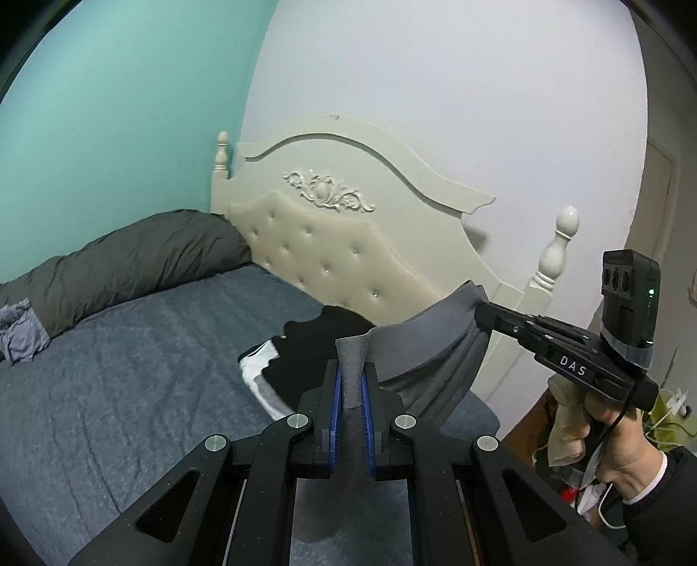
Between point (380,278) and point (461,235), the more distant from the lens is point (380,278).
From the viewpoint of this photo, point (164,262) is 76.7 centimeters away.
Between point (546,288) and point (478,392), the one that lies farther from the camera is point (478,392).
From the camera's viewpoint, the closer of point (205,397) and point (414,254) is point (205,397).
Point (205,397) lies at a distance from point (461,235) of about 71.9 centimeters.
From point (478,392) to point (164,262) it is 109.5 centimeters.
